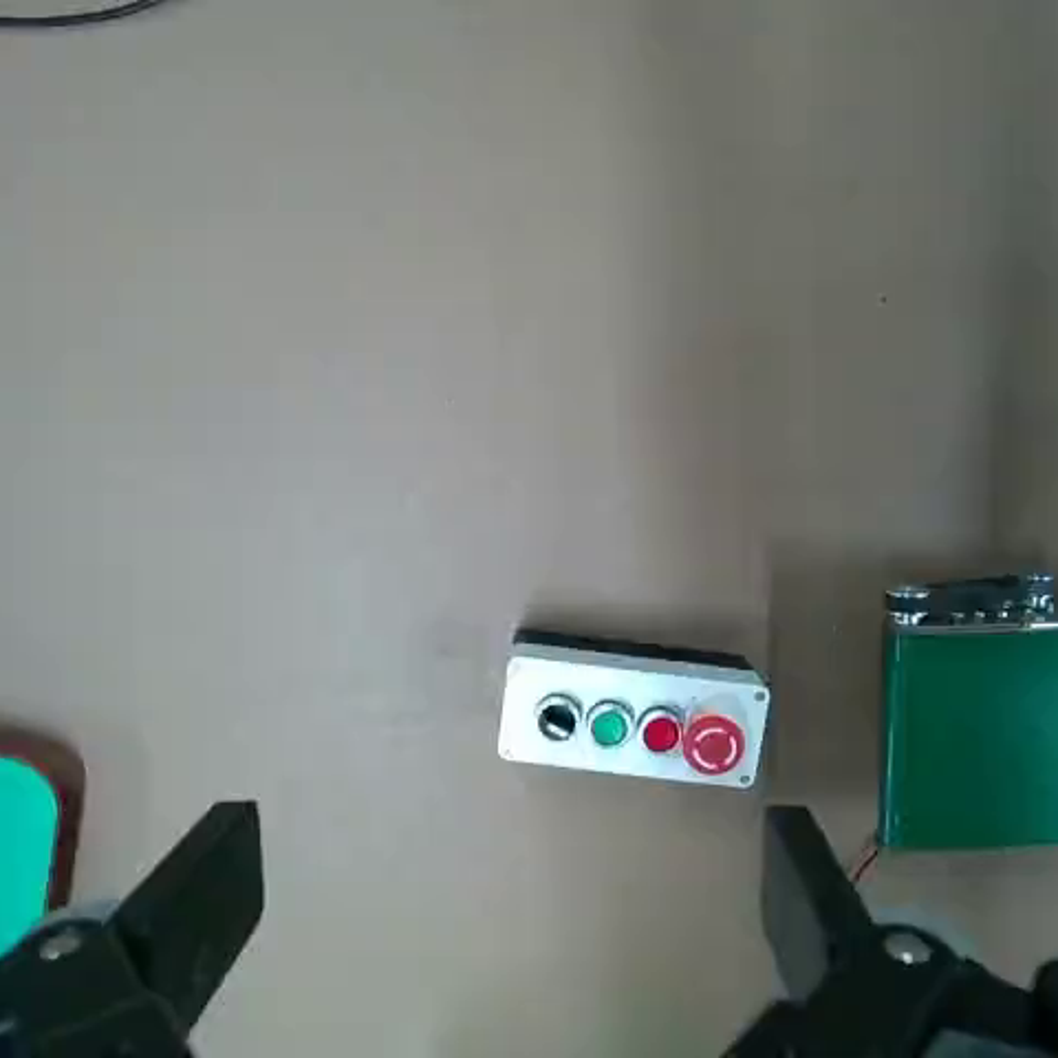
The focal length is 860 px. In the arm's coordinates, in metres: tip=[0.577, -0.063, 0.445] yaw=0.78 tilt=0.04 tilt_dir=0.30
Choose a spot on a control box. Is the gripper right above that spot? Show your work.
Control box: pixel (631, 715)
Where the gripper would land: (542, 522)
Gap right in the image ≈ 0.057 m
Gap up in the image ≈ -0.116 m
Image right, in the arm's axes = (cos(yaw), sin(yaw)) = (cos(0.78), sin(0.78)) = (0.711, 0.703)
Image up, in the arm's axes = (-sin(yaw), cos(yaw)) = (-0.703, 0.711)
Move = gap right * image right + gap up * image up = 0.057 * (0.711, 0.703) + (-0.116) * (-0.703, 0.711) = (0.122, -0.042) m
New position = tip + move = (0.577, -0.063) + (0.122, -0.042) = (0.699, -0.105) m
Length of the move = sqrt(0.122^2 + (-0.042)^2) = 0.129 m
Lined up (within 0.02 m)? 0.129 >= 0.02, so no
